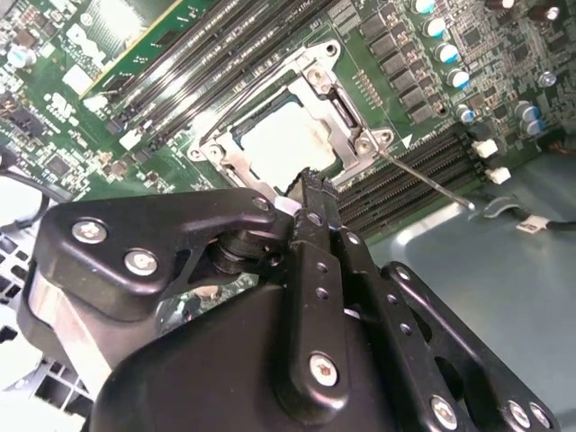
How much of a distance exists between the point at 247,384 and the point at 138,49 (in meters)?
0.146

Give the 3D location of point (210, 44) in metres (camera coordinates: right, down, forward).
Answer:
(-0.037, -0.083, 0.174)

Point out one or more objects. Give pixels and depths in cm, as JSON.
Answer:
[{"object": "thin metal locking lever", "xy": [424, 179], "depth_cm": 21.0}, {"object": "cpu cover", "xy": [225, 155], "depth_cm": 20.3}]

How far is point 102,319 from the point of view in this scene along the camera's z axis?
6.6 centimetres

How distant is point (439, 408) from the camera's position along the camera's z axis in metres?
0.065

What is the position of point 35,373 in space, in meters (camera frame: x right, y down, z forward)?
(-0.160, 0.102, 0.225)

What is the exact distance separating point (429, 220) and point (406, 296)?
0.133 metres

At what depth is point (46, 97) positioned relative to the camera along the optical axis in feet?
0.630

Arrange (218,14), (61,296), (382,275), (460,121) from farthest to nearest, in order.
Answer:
1. (460,121)
2. (218,14)
3. (382,275)
4. (61,296)

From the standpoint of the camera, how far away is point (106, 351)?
0.061m

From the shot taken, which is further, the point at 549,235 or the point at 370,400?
the point at 549,235

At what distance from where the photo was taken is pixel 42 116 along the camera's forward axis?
198 millimetres

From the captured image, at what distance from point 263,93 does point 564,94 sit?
0.518 feet

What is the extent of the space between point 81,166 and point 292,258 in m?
0.178

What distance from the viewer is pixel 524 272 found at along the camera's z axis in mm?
168

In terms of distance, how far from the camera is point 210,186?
22.1 centimetres

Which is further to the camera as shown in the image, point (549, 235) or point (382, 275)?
point (549, 235)

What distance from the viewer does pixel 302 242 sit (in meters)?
0.101
